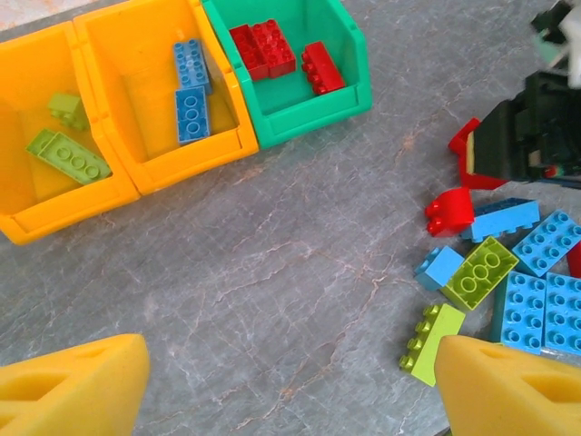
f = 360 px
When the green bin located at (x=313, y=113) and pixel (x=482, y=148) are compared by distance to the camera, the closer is pixel (x=482, y=148).
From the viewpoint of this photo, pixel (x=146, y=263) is 0.34 m away.
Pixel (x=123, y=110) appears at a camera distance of 0.35 m.
